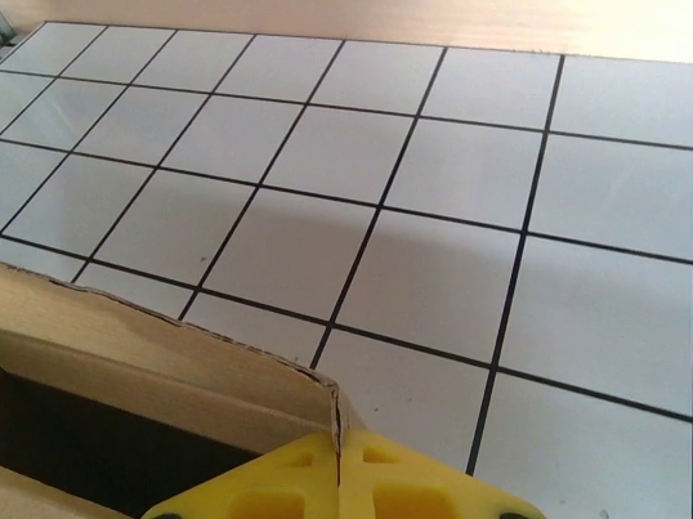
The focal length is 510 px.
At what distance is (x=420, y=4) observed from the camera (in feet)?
1.478

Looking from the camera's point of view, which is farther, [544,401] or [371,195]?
[371,195]

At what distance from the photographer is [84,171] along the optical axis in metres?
0.441

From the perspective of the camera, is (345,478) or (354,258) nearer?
(345,478)

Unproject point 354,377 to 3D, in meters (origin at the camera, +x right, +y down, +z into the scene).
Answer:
(0.005, 0.069, 0.295)

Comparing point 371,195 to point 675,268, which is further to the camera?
point 371,195

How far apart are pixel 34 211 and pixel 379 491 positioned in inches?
17.63

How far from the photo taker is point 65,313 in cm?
12.1

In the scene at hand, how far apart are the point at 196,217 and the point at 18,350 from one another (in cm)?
25.0

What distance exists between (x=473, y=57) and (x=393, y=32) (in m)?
0.079

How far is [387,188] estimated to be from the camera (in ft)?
1.245

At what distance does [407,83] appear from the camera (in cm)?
45.0

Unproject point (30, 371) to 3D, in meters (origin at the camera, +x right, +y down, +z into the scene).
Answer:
(-0.101, 0.036, 0.157)

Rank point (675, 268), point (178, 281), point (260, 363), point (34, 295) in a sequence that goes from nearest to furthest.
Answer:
point (260, 363) → point (34, 295) → point (675, 268) → point (178, 281)

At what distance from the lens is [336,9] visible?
1.577 ft

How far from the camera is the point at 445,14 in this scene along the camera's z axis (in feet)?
1.479

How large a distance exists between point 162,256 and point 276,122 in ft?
0.511

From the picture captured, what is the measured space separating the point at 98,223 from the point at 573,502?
0.375 meters

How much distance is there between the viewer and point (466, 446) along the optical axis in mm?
265

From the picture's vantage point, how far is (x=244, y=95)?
0.472m

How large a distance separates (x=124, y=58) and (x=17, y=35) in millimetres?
232

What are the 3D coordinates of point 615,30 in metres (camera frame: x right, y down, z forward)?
(0.212, -0.181, 0.413)

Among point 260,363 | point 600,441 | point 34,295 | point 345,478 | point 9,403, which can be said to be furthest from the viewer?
point 600,441
